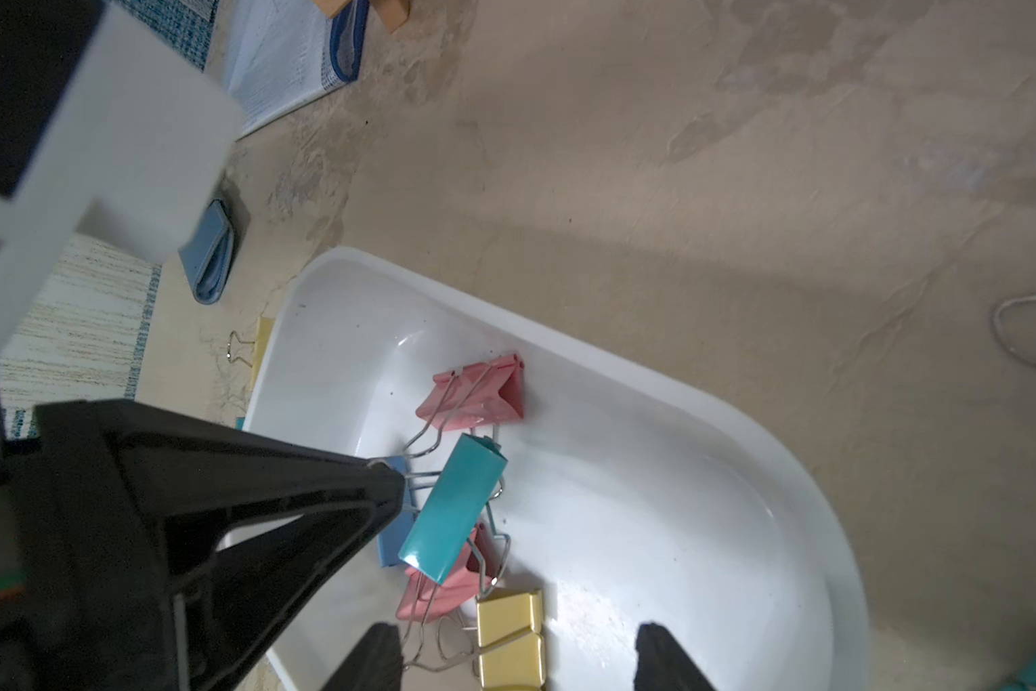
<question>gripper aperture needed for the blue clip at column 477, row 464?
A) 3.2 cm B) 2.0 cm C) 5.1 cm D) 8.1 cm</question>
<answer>B)</answer>
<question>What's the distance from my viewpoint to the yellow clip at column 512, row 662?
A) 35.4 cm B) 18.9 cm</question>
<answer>B)</answer>
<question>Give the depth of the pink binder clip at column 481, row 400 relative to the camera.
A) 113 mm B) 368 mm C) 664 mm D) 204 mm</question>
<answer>D)</answer>
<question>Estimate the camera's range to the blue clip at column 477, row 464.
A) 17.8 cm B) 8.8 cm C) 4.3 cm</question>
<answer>A)</answer>
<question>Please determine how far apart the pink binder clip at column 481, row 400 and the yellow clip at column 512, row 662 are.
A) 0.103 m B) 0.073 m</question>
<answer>A)</answer>
